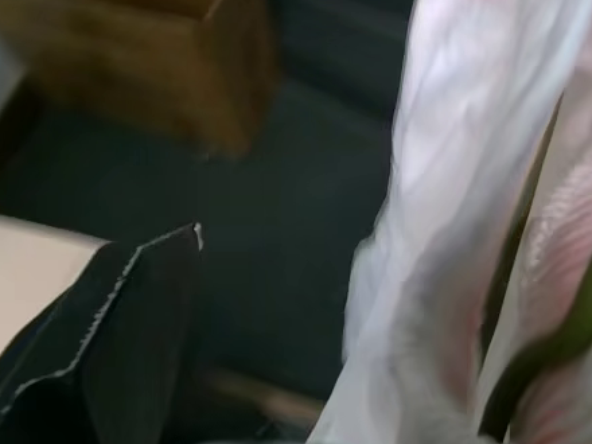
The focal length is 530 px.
Question: Find the depth of the point at (73,27).
Answer: approx. 90.8 cm

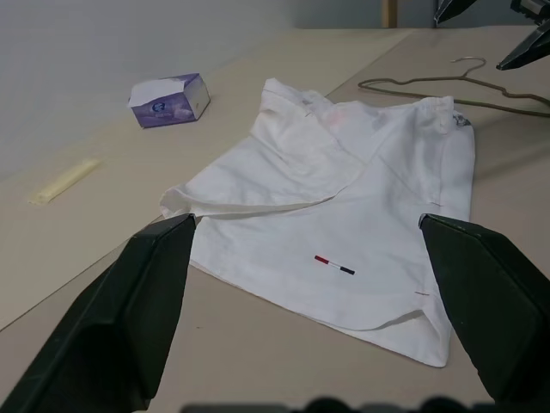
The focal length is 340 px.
Question: Find the depth of the point at (507,360).
Answer: approx. 6.6 cm

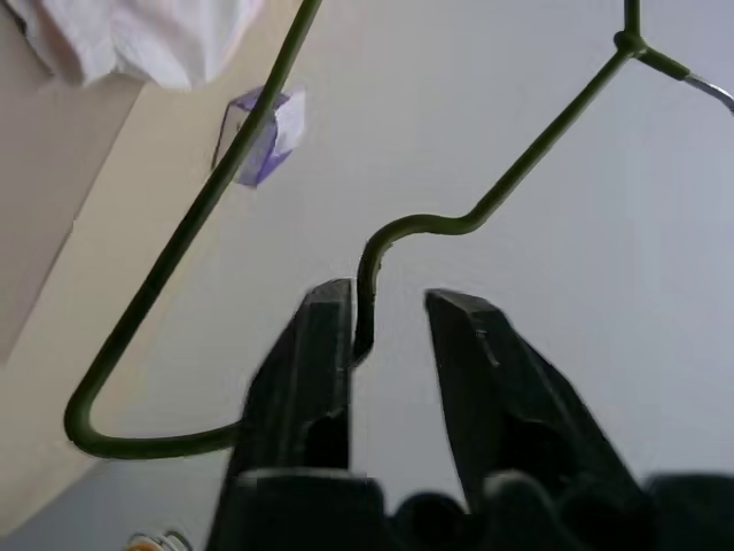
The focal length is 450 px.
Question: Find the depth of the point at (496,405).
Answer: approx. 6.7 cm

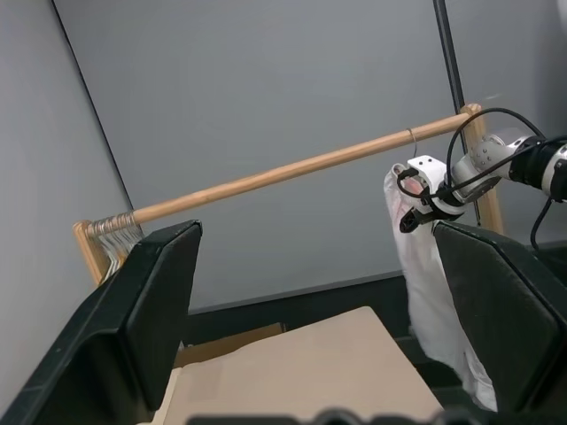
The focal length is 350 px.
Question: Find the depth of the wooden rail at (292,168).
Answer: approx. 65.6 cm

